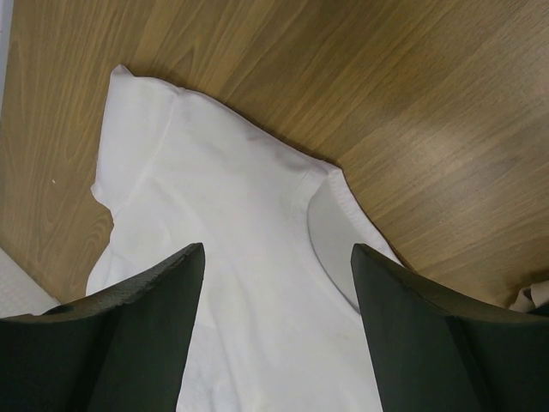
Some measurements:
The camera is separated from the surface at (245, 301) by 388 millimeters.
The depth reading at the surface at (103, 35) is 313 millimeters.
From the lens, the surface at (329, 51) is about 219 millimeters away.
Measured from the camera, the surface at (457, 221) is 235 millimeters away.
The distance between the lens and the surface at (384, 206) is 253 millimeters.
